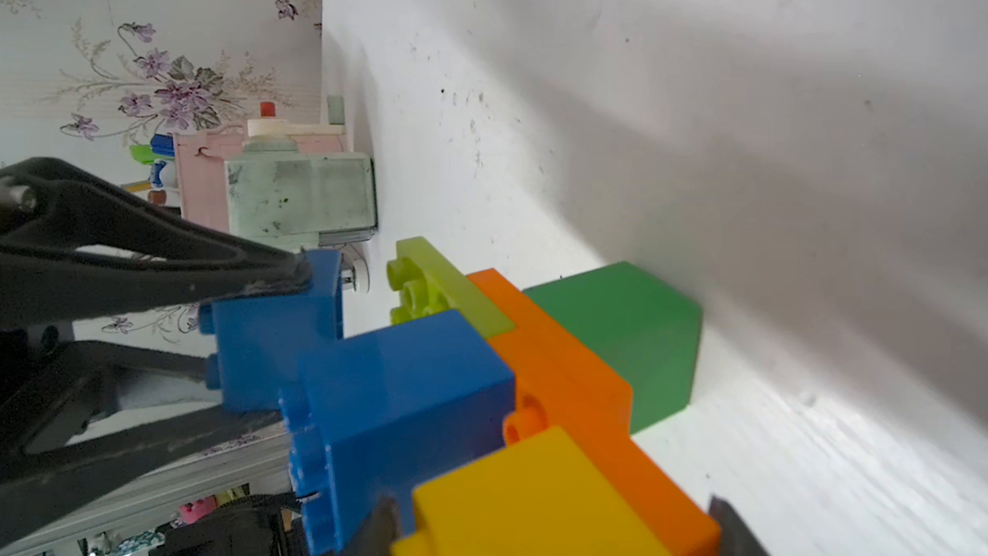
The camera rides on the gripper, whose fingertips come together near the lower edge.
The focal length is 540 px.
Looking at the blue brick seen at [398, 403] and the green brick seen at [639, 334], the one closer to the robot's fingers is the blue brick.
